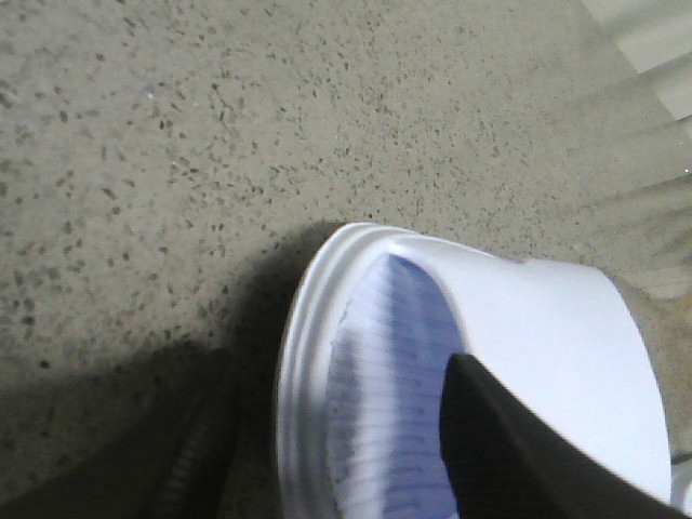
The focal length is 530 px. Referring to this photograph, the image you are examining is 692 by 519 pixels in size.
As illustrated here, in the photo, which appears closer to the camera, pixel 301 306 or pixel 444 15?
pixel 301 306

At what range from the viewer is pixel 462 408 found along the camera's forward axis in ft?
0.329

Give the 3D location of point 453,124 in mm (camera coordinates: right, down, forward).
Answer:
(50, -53, 251)

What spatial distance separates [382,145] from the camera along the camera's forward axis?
206 mm

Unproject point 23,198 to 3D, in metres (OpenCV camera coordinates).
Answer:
(-0.066, -0.008, 0.111)

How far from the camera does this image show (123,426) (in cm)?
11.4

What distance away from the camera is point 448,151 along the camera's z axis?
24.1cm

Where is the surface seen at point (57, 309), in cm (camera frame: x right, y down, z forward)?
(-5.9, 1.5, 11.0)

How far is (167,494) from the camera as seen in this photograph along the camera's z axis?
67mm

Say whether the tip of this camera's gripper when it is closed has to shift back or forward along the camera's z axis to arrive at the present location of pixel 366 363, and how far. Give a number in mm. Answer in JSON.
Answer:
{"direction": "forward", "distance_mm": 23}

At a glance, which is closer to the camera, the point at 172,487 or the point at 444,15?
the point at 172,487

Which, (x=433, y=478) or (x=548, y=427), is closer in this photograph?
(x=548, y=427)

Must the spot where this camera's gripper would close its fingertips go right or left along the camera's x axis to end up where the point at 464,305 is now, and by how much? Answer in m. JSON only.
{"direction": "right", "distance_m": 0.032}

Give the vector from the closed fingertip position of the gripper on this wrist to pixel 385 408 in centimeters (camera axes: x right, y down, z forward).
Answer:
(1.0, 1.1, 2.2)

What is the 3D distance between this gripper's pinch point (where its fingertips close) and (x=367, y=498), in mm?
30

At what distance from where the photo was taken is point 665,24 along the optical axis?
50.0cm

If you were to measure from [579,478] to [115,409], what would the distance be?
0.090 m

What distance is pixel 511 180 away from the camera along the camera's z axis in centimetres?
28.2

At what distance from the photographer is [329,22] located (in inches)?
7.87

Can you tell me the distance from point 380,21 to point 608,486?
0.656 feet

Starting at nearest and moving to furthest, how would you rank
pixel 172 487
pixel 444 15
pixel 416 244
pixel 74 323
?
pixel 172 487 < pixel 74 323 < pixel 416 244 < pixel 444 15

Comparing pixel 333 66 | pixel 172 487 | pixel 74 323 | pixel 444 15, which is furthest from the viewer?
pixel 444 15

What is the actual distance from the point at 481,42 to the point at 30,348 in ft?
0.875

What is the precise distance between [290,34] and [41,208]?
0.104m

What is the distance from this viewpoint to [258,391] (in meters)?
0.140

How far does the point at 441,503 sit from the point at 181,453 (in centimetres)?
8.5

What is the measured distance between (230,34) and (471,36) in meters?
0.168
